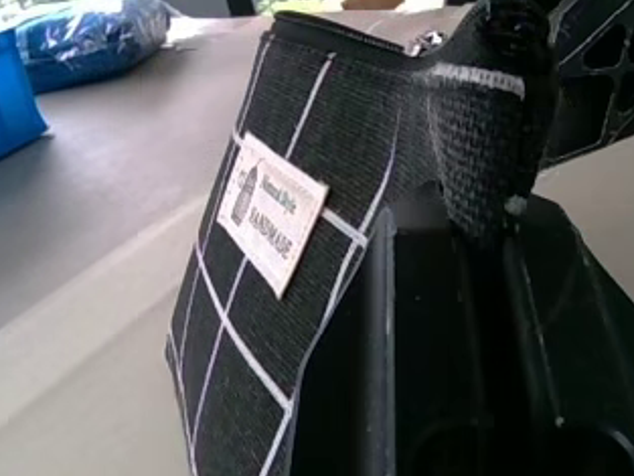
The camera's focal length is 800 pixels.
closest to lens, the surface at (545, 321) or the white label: the surface at (545, 321)
